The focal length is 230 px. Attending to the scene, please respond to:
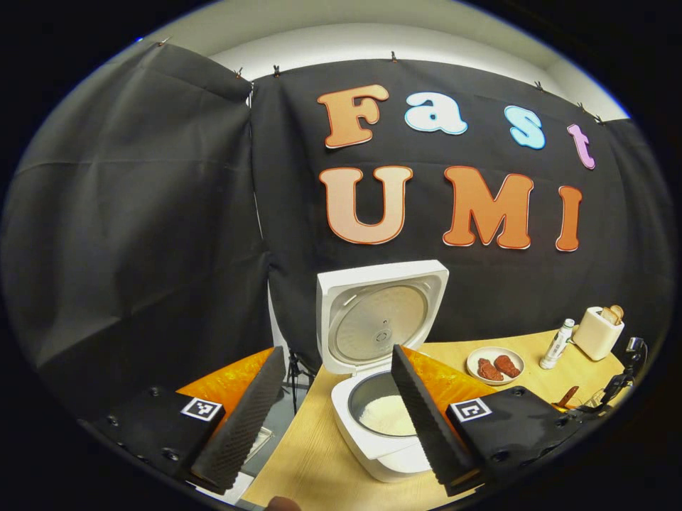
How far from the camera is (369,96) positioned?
0.635 m

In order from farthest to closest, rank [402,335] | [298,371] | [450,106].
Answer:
[298,371] → [450,106] → [402,335]

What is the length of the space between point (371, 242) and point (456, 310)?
438 mm

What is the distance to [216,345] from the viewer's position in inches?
23.36

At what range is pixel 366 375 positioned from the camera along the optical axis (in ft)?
1.295

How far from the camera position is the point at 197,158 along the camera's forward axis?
20.76 inches

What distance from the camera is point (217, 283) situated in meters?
0.631

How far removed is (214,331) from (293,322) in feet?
1.326

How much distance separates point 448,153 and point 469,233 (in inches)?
12.43

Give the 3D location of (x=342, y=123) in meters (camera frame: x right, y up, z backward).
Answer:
(0.007, 0.539, -0.684)

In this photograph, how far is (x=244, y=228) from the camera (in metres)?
0.766

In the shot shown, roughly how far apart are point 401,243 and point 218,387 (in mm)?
733

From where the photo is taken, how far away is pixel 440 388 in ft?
0.282

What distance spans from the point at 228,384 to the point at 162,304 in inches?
20.64

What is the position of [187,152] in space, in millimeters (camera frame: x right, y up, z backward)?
(-449, 344, -485)

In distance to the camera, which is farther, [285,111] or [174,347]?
[285,111]

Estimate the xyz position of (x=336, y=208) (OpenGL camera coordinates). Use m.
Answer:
(-0.016, 0.188, -0.778)

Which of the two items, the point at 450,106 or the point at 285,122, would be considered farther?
the point at 285,122

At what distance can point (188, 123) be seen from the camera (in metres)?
0.457

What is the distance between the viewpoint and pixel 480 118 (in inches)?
21.85

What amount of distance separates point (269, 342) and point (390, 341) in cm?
68.7

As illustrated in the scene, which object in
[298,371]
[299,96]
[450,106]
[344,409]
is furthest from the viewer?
[298,371]

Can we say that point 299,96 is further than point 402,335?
Yes
